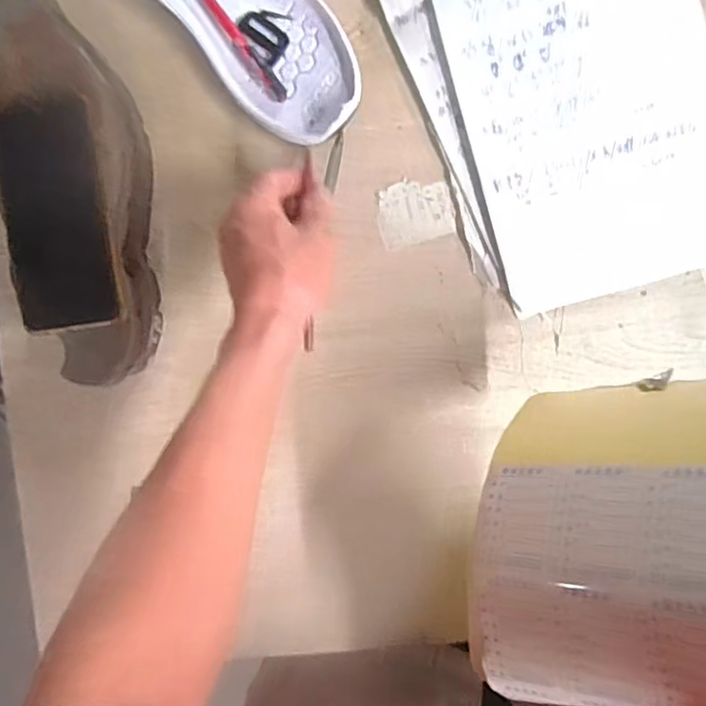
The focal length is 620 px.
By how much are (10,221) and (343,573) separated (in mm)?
367

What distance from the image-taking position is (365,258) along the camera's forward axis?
1.696ft

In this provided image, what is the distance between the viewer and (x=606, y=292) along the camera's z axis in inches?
19.18

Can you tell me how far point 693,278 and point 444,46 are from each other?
266 mm

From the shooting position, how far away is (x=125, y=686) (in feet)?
0.966

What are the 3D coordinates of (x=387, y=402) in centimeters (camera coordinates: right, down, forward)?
(3.1, 4.2, 50.7)

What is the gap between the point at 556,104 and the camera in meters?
0.492

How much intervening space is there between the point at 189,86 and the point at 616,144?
0.345 meters

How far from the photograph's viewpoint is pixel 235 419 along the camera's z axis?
36.2cm

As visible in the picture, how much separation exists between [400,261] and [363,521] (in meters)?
0.214

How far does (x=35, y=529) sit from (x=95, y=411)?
11.7 centimetres

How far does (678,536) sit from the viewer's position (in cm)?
29.5

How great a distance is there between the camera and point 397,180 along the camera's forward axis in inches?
20.39

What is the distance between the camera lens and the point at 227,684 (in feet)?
2.646

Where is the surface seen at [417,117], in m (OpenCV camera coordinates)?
(0.056, -0.184, 0.516)

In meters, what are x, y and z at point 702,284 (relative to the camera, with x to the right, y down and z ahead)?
(0.279, -0.053, 0.473)

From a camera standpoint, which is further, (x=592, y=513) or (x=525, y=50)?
(x=525, y=50)

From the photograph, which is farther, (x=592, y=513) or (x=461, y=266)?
(x=461, y=266)

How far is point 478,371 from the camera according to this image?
1.642 ft

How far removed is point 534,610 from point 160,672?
0.203 metres

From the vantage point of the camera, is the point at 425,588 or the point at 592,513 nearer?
the point at 592,513
